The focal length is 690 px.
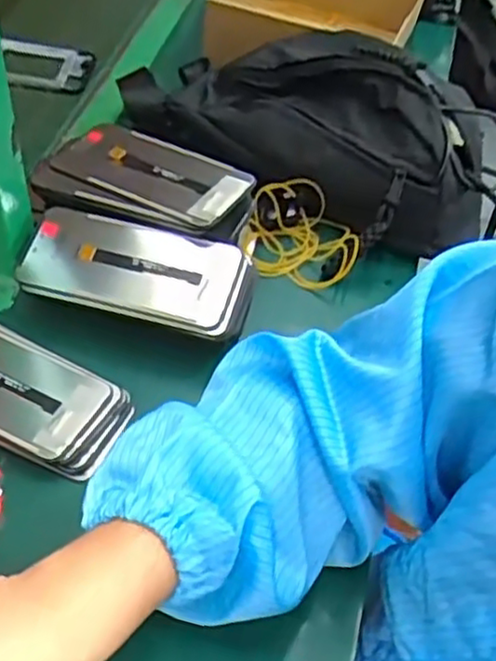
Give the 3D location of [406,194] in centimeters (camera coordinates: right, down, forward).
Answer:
(12.5, -10.4, 59.0)

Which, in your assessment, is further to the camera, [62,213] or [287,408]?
[62,213]

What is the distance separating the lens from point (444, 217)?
62.0cm

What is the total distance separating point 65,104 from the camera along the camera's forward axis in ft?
2.48

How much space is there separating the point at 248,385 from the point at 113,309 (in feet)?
0.51

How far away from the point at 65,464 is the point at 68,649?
7.32 inches

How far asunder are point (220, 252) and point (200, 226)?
0.083ft

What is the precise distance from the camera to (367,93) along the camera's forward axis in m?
0.61

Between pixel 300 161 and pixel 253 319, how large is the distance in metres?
0.15

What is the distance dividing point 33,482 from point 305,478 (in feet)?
0.61

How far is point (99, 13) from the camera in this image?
46.01 inches

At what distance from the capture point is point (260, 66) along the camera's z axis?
0.68 m

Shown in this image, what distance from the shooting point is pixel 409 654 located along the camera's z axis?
35.5 centimetres

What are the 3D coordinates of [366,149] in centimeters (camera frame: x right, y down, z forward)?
(9.3, -14.0, 59.6)

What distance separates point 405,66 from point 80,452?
0.41 m

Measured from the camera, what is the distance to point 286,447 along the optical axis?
351 mm

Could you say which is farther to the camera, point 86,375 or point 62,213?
point 62,213

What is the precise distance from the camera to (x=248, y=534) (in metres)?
0.31

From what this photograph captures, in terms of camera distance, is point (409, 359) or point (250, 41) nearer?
point (409, 359)

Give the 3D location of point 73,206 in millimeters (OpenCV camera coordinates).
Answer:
(-134, -92, 546)

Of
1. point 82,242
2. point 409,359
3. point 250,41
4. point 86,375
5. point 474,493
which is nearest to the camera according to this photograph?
point 474,493

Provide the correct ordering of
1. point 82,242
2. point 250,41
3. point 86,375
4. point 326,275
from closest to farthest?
point 86,375, point 82,242, point 326,275, point 250,41

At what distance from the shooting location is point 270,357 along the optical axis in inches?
15.71
